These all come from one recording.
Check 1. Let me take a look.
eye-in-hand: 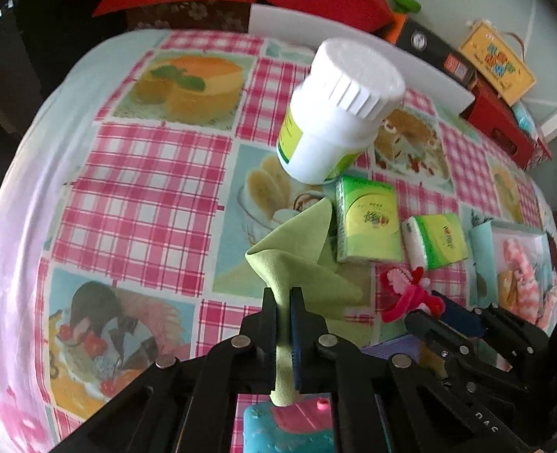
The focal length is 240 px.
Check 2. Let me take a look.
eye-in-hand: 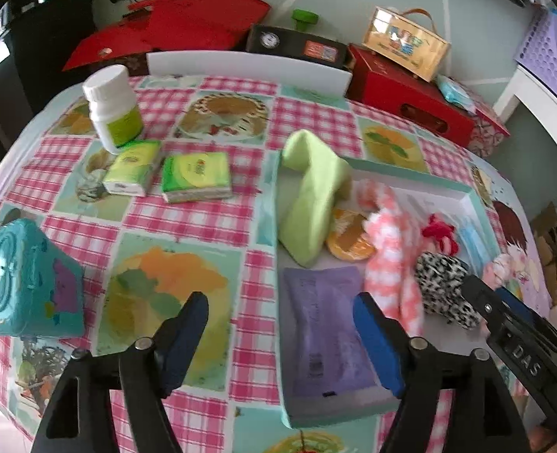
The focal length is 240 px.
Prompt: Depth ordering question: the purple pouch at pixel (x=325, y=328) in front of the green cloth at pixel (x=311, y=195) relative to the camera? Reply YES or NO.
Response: YES

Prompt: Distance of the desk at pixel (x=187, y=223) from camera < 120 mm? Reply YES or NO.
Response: NO

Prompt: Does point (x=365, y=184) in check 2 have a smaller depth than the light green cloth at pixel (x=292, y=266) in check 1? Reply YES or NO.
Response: NO

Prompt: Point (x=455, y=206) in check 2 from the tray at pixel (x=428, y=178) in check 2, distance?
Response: 74 mm

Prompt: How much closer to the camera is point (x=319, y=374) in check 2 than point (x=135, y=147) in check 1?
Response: 21 mm

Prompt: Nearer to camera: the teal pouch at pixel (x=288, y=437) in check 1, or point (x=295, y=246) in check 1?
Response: The teal pouch at pixel (x=288, y=437) in check 1

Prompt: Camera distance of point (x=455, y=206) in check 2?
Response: 273 mm

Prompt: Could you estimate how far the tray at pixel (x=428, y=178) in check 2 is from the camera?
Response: 254 mm

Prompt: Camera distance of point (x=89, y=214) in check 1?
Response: 136 mm

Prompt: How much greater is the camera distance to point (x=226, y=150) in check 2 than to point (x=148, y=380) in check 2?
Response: 204 mm

